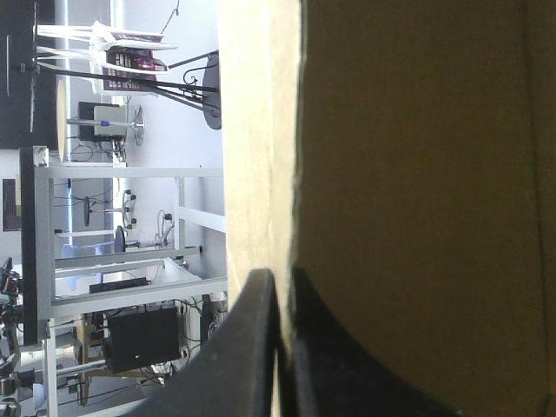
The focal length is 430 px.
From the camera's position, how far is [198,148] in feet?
10.581

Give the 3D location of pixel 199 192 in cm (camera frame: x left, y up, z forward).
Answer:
(57.4, -4.1, 327.5)

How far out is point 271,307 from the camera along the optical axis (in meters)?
0.097

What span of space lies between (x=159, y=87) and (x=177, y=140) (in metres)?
0.863

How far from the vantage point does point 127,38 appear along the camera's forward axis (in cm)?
246.8

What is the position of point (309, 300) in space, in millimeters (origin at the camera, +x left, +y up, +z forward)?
(-8, -25, 96)

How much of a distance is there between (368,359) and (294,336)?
0.015 m

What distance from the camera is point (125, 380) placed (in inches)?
137.94

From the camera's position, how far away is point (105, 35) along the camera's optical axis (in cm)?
240.8

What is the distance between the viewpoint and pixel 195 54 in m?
3.120

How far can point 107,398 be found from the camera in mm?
3399

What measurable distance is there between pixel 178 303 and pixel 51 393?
98.9cm

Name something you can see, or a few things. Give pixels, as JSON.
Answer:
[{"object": "board", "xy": [417, 174]}]

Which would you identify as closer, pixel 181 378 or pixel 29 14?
pixel 181 378

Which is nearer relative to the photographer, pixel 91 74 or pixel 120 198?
pixel 91 74

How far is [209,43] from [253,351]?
3.039 m

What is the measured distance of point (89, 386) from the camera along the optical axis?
338.0 cm
